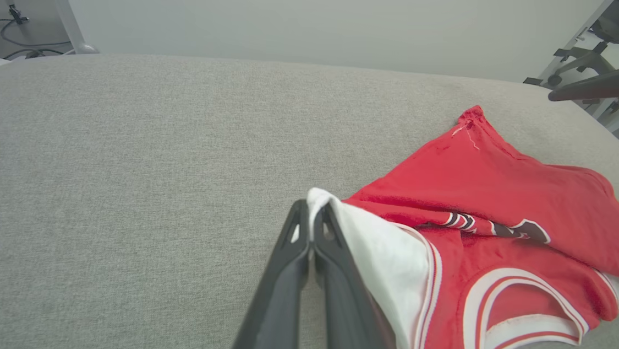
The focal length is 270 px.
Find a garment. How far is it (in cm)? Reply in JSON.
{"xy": [488, 285], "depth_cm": 21.6}
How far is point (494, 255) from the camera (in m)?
0.235
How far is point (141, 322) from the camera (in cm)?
16.9
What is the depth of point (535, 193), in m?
0.267
